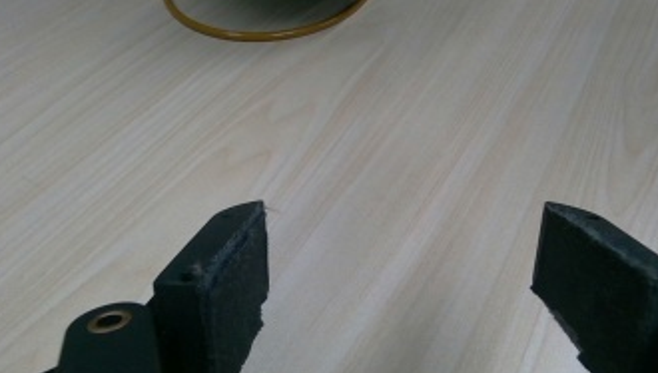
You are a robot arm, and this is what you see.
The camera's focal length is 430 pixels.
Input: For this image, determine the depth of the spot at pixel (82, 240). Reply in plain English.
Output: Maybe 8.3 in.
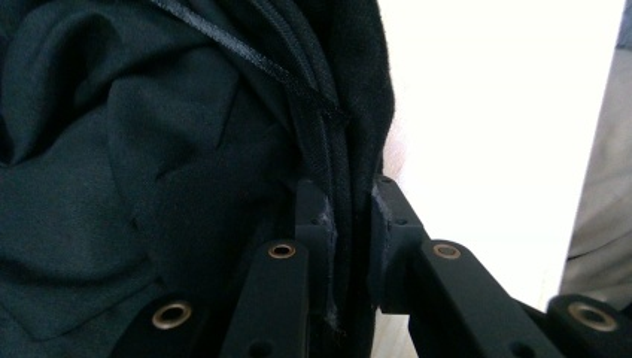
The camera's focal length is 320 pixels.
Input: For this image, determine the depth of the spot at pixel (494, 234). Reply in plain English.
Output: Maybe 4.7 in.
